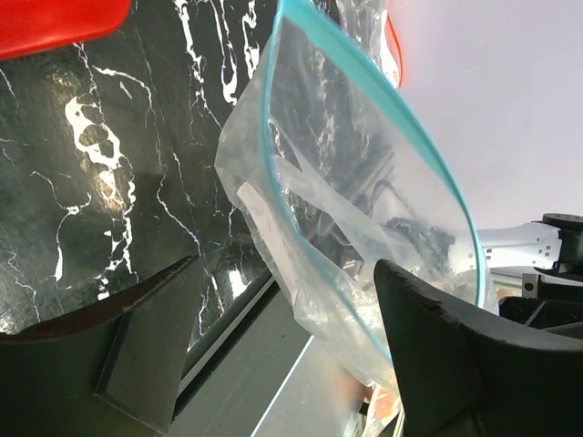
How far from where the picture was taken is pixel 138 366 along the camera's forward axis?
88 mm

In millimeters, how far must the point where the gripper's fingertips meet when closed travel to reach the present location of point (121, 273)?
132

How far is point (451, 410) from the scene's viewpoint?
79 millimetres

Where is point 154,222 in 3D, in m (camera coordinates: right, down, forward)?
(-0.095, 0.001, 0.243)

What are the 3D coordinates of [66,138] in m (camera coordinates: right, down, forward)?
(-0.120, -0.044, 0.186)

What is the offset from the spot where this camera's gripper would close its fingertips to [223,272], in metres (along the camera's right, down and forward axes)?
(-0.060, 0.026, 0.166)

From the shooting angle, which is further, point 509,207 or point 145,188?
point 509,207

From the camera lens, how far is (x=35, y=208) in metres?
0.177

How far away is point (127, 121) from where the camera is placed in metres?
0.215

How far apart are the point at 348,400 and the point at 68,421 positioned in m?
0.721

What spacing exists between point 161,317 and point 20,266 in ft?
0.398

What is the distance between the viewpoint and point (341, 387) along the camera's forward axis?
0.644 m

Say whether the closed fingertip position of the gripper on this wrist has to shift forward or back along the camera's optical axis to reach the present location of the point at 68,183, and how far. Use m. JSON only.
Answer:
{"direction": "forward", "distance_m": 0.040}

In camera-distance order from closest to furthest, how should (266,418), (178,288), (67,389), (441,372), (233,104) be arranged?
1. (67,389)
2. (441,372)
3. (178,288)
4. (233,104)
5. (266,418)

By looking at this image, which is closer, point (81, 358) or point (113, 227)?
point (81, 358)

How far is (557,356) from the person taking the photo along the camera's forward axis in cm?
4.8

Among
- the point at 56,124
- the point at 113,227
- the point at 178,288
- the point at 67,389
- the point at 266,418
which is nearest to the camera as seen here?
the point at 67,389

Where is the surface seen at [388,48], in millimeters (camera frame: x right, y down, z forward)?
(174, -315, 642)

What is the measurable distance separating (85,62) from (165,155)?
0.235ft

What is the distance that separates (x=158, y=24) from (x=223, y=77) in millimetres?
68

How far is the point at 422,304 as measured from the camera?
0.318 feet

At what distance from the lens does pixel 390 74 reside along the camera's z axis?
2.102 feet

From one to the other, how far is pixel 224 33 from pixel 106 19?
179 mm

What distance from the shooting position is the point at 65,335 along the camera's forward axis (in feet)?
0.217

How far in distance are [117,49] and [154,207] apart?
0.321ft

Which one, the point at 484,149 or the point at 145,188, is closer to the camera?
the point at 145,188

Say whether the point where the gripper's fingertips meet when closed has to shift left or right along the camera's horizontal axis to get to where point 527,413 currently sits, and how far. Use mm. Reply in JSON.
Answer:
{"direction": "right", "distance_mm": 41}
